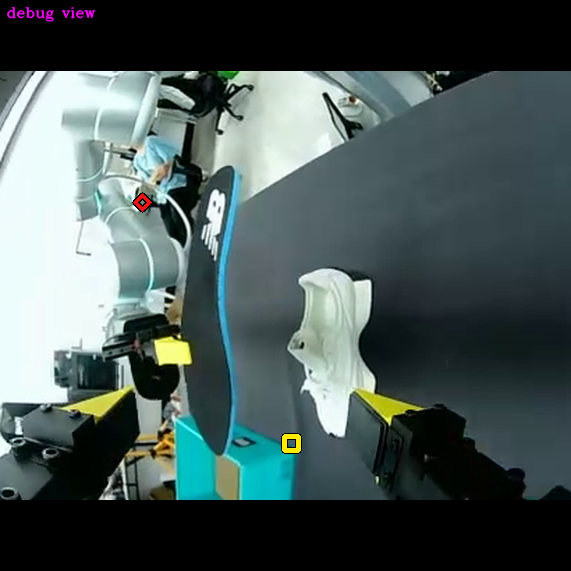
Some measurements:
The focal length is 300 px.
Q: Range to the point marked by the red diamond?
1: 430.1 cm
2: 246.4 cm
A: 2
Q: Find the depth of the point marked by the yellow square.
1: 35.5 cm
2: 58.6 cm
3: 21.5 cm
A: 2
